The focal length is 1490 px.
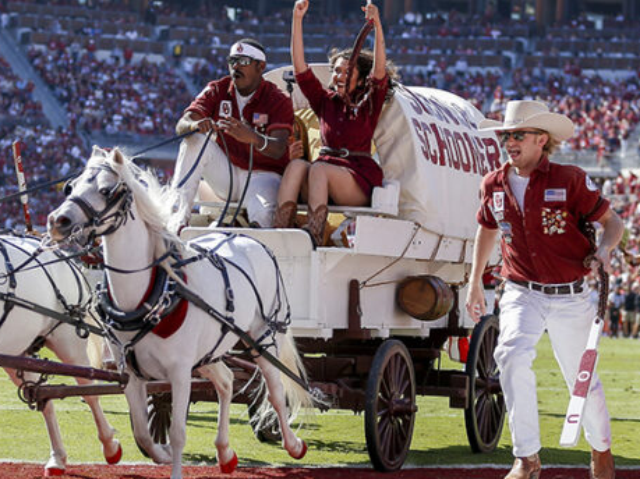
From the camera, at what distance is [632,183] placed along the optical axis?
141 feet

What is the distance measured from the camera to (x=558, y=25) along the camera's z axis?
5935 centimetres

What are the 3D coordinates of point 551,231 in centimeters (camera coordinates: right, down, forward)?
(136, -5, 875)

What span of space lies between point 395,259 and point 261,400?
1.57 metres

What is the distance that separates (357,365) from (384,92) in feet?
6.52

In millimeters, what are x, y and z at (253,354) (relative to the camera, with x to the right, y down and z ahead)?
(-434, 747, 9656)

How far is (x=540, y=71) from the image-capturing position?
2146 inches

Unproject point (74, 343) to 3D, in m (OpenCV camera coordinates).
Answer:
(-1.57, 0.67, 9.55)

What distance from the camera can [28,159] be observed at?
47940 mm

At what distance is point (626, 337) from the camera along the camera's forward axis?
37.9 m

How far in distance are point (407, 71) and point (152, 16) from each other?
11.3 metres

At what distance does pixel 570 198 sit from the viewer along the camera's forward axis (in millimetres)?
8763

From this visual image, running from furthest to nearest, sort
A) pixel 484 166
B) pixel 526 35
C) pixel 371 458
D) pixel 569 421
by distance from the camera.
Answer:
pixel 526 35 > pixel 484 166 > pixel 371 458 > pixel 569 421

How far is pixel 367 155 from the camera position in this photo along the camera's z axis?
10.7 meters

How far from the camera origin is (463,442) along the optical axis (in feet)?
41.8

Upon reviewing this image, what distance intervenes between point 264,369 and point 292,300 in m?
0.64

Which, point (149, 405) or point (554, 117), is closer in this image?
point (554, 117)

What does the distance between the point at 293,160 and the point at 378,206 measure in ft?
2.24

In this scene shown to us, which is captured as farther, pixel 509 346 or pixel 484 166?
pixel 484 166

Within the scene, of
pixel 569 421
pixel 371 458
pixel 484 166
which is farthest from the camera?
pixel 484 166

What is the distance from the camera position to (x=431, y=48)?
57258mm

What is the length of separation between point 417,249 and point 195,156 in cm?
177
